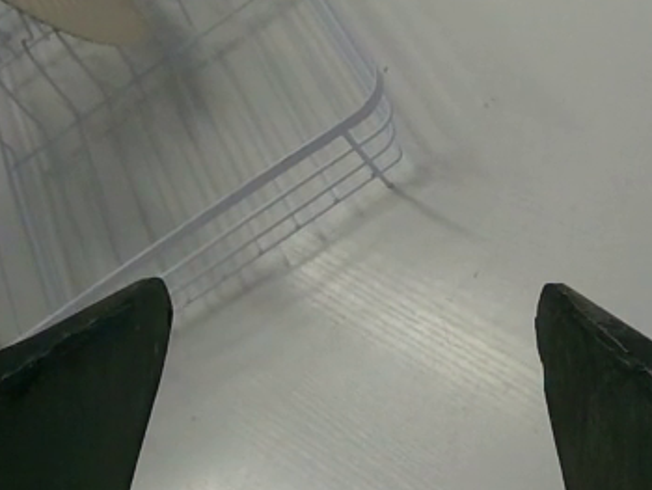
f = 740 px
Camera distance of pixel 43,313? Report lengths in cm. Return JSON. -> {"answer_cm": 56.2}
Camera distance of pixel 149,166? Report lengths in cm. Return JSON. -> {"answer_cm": 57.0}
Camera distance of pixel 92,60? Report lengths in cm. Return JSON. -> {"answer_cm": 63.3}
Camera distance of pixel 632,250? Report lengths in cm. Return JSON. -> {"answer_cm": 40.6}
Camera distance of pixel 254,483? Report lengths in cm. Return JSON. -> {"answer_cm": 45.7}
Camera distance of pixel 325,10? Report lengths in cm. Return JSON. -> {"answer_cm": 55.0}
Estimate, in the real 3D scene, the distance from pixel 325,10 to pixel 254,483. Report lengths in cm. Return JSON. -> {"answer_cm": 33.9}
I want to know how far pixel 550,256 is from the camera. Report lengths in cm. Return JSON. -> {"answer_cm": 42.4}
